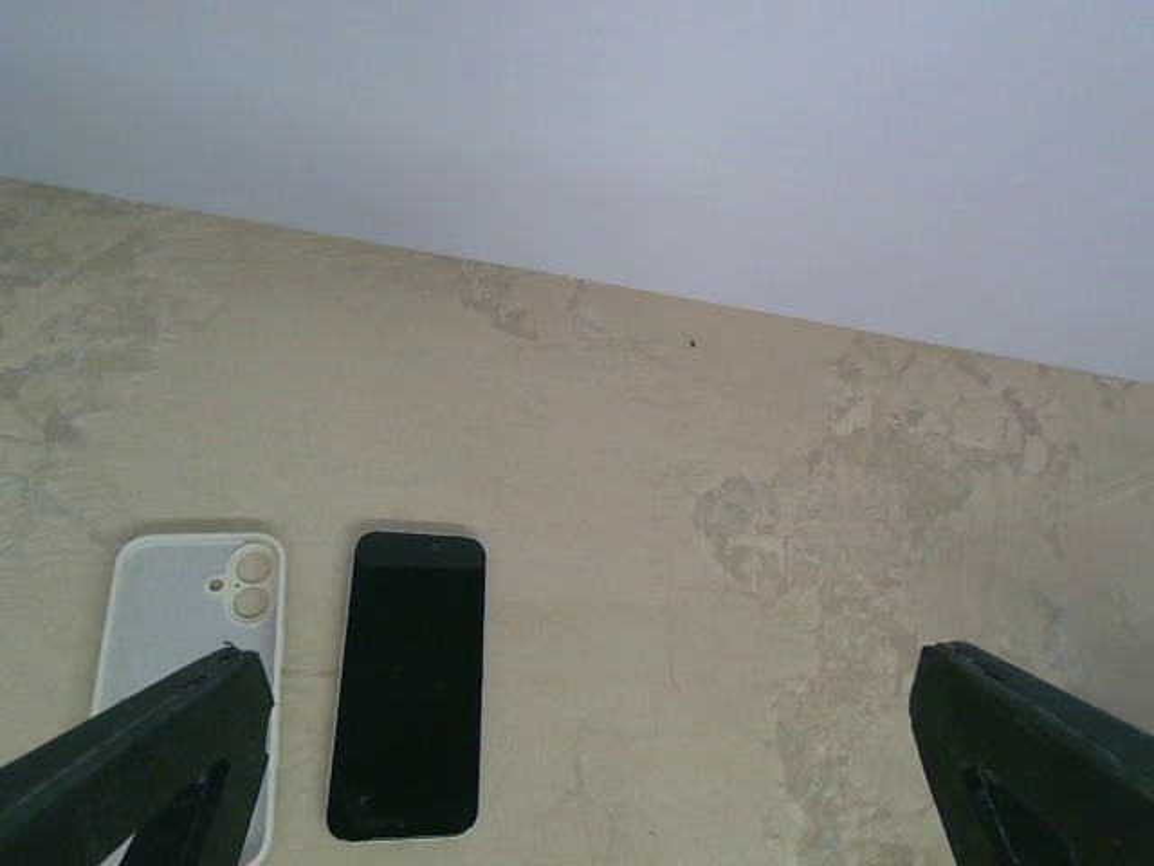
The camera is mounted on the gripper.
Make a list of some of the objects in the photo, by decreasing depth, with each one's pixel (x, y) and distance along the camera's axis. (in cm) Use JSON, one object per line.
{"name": "white phone case", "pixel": [177, 599], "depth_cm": 33.6}
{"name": "black smartphone", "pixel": [406, 756], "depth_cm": 33.3}

